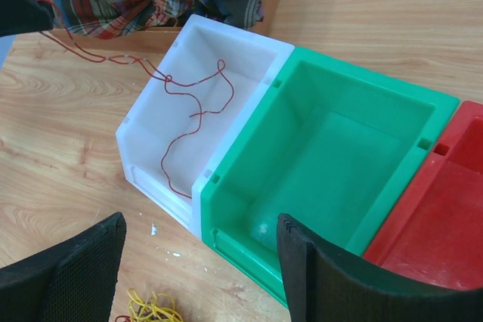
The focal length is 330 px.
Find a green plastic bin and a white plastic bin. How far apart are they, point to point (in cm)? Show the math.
Green plastic bin: at (323, 159), depth: about 30.2 cm
White plastic bin: at (209, 41), depth: about 32.7 cm
Difference across the image: about 16.0 cm
Depth difference = 32.7 - 30.2 = 2.5 cm
Straight-line distance = sqrt(difference across the image^2 + depth difference^2) = sqrt(16.0^2 + 2.5^2) = 16.2 cm
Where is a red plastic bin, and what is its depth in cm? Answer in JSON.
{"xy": [456, 237], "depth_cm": 24.1}
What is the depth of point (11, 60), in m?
0.61
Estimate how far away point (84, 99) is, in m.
0.48
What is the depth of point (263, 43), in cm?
27.3
